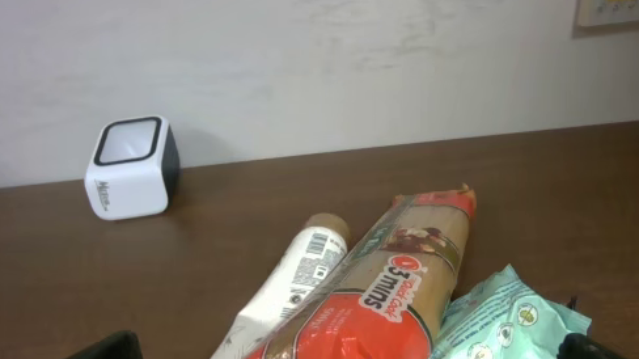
Does pixel x=170, y=321 appear closer to the camera than pixel x=229, y=38 in this picture? Return a boolean.
Answer:
true
In the actual world, pixel x=229, y=38 is how far from pixel x=170, y=321 in mm?
Answer:
364 mm
Range to pixel x=169, y=80 in mm?
Answer:
592 mm
What's the camera's distance to pixel x=174, y=249 in mm?
Answer:
455 mm
Give me the depth of pixel x=85, y=127. Use mm.
Answer:
627 mm
In this image, which is closer: pixel x=46, y=110 or pixel x=473, y=182?
Answer:
pixel x=473, y=182
From pixel x=85, y=127, how far is pixel x=174, y=249 in mm?
Answer:
289 mm
